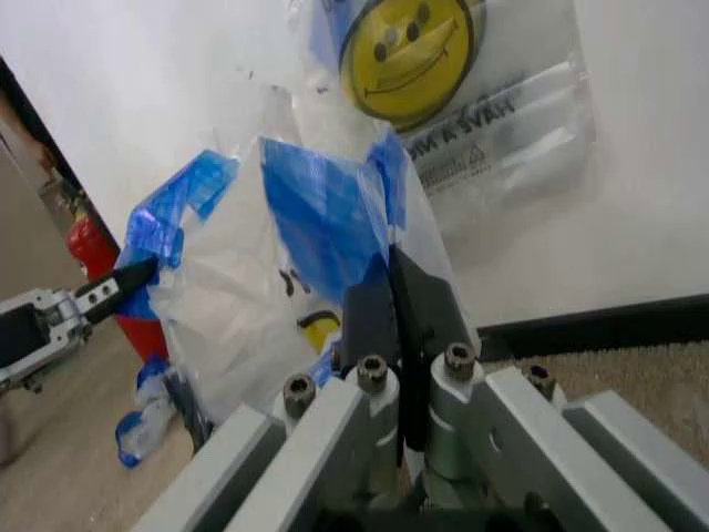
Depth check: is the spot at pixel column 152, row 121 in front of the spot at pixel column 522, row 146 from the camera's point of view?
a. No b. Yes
a
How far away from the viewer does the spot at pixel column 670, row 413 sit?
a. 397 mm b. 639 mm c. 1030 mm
a
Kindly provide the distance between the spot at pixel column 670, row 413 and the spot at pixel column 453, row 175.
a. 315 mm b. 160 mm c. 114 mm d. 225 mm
a
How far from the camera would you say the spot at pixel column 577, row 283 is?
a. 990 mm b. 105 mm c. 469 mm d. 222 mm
c
